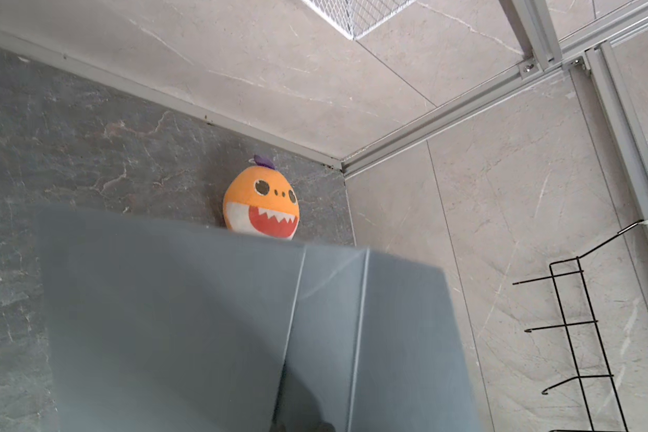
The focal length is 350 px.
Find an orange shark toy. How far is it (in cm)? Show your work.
Pixel: (259, 201)
Endpoints: (226, 191), (298, 200)
Size in pixels = √((298 - 226)² + (200 - 191)²) = 73 px
Physical size ≈ 10.4 cm
Distance from the camera = focal length · physical size / size in pixels = 350 · 10.4 / 73 = 49.9 cm
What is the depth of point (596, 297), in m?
0.552
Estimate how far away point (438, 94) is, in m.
0.665
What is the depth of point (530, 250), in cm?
61.6
